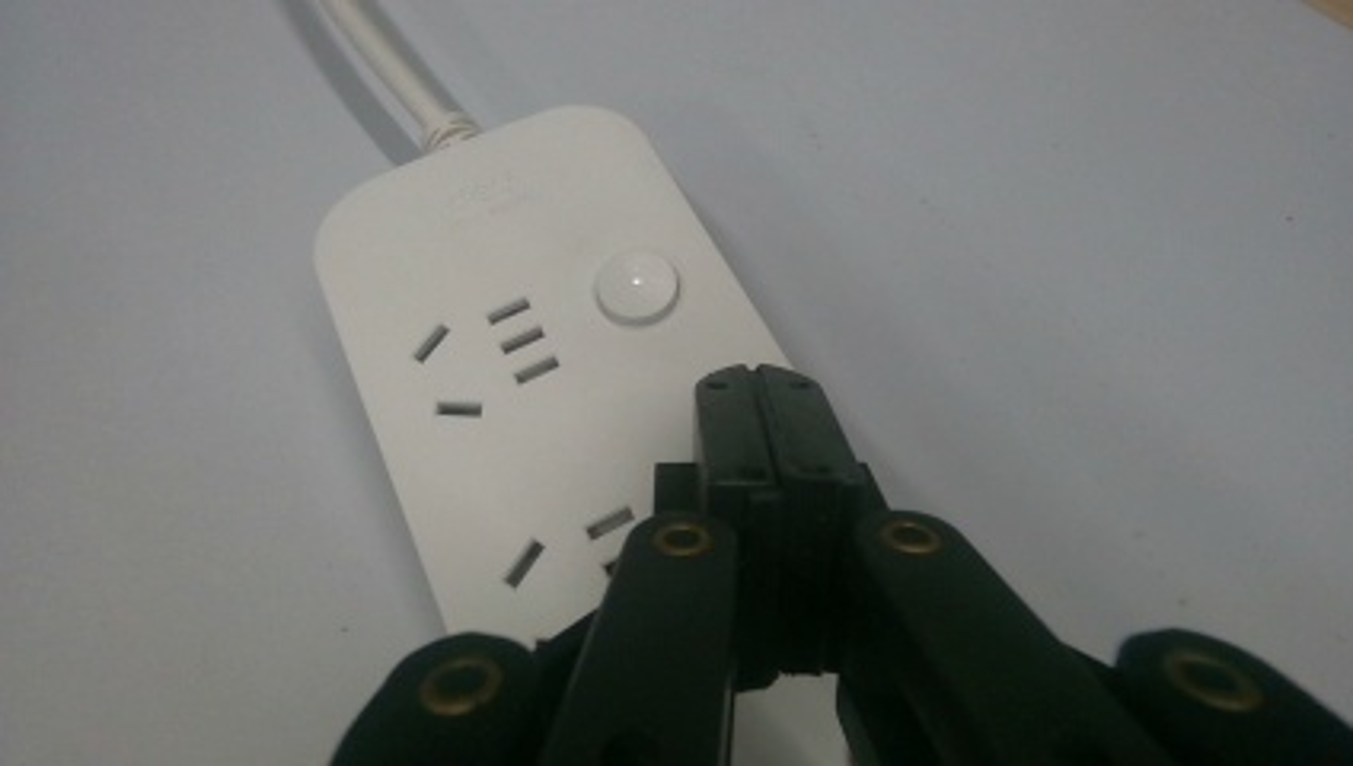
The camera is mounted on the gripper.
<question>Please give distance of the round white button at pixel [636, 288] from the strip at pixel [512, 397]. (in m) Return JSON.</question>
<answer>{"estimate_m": 0.028}</answer>
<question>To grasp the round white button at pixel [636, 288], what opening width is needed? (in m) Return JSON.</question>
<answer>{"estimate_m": 0.015}</answer>
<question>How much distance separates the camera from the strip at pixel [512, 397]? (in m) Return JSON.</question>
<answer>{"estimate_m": 0.116}</answer>
